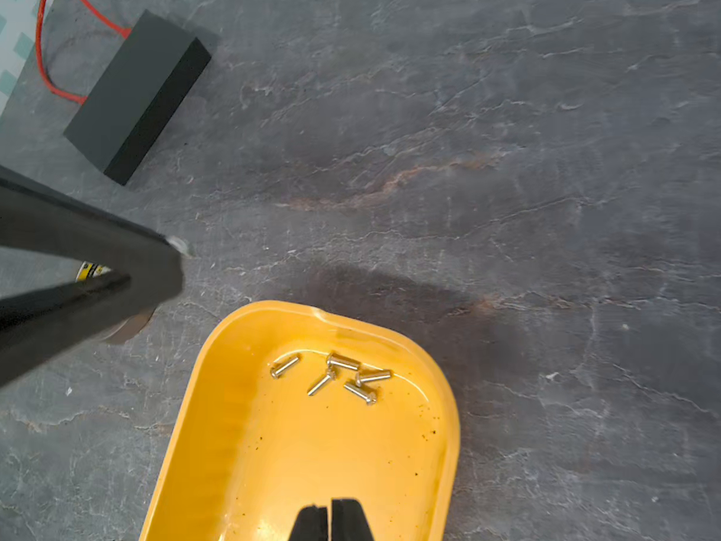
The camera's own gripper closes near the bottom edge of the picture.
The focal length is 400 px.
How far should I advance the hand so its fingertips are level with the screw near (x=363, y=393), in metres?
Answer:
0.155 metres
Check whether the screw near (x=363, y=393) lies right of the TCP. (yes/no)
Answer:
Yes
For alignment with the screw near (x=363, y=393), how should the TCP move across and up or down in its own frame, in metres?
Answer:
0.021 metres right; 0.078 metres down
